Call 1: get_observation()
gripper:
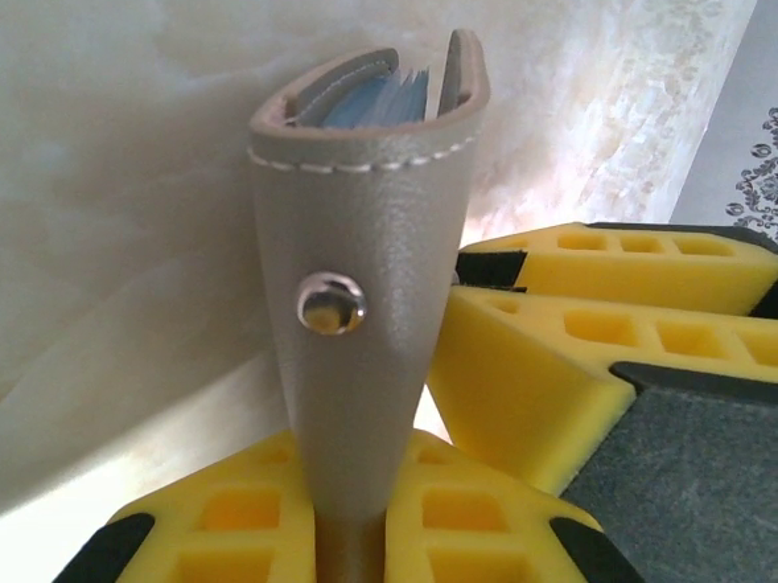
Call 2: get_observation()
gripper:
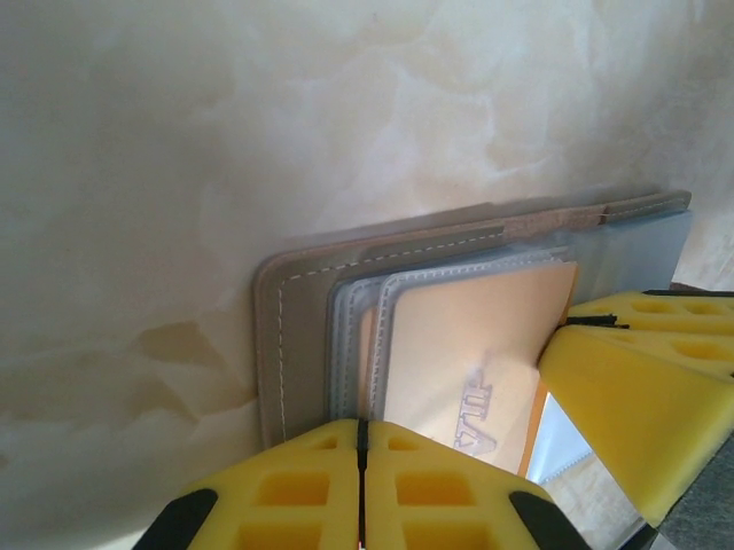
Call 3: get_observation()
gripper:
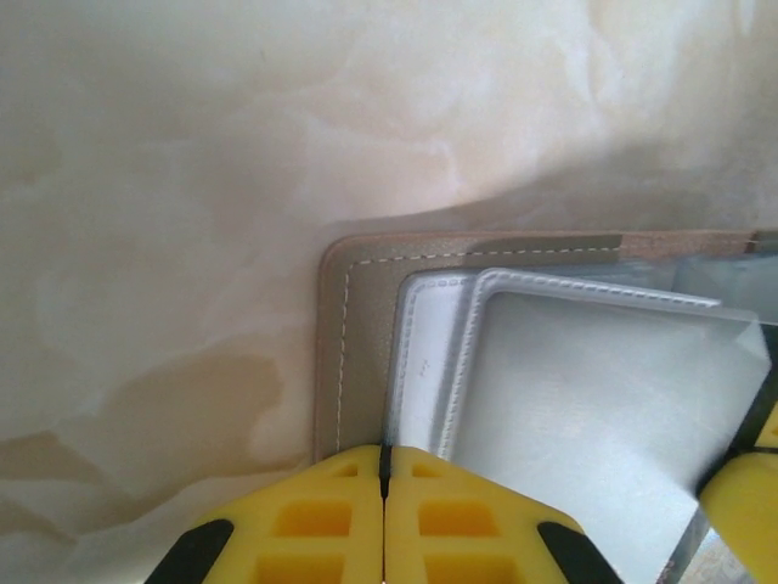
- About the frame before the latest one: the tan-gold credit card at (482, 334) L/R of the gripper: right
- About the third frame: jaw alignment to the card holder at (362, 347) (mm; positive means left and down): (4, -28)
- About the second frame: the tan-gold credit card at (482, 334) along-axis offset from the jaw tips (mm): 16
